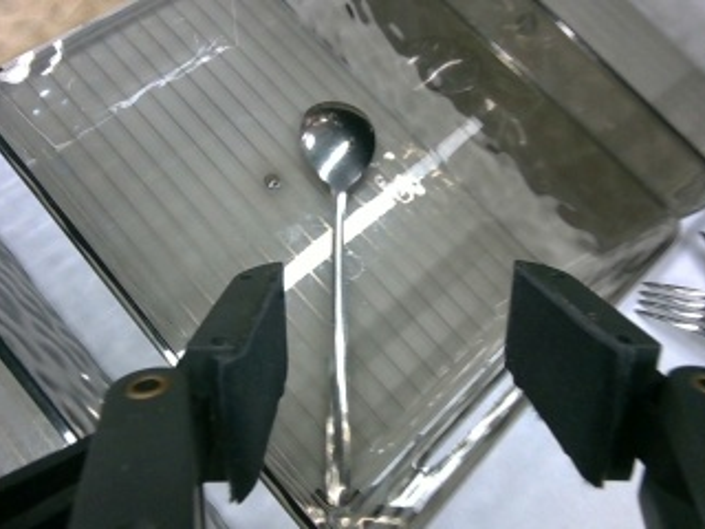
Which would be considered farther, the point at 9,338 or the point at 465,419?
the point at 465,419

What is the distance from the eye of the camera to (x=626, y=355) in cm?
7.0

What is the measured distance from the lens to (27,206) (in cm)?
21.0

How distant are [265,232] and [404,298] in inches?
2.77

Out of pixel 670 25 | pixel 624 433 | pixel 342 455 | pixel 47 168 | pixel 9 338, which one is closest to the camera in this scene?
pixel 624 433

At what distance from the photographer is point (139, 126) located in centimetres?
23.1

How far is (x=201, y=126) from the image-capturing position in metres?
0.235

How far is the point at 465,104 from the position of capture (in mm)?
235

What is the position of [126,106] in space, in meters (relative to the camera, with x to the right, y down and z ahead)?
(-0.110, -0.077, 0.234)

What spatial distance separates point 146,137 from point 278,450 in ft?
0.514

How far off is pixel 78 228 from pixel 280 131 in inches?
4.03

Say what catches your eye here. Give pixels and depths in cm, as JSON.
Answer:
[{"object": "spoon", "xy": [335, 150], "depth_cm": 23.4}, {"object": "bin", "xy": [168, 122], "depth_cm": 23.4}]

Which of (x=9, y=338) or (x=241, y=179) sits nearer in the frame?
(x=9, y=338)

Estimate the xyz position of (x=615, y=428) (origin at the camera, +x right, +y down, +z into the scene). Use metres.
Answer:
(0.041, 0.025, 0.073)

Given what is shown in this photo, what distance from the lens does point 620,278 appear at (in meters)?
0.163

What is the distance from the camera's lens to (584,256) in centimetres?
23.7

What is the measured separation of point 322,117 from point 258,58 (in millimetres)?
51

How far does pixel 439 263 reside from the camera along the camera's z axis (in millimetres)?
226
